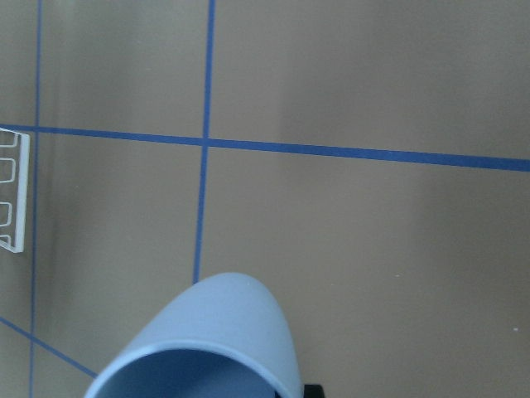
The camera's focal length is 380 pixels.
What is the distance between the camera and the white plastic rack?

28.7 inches

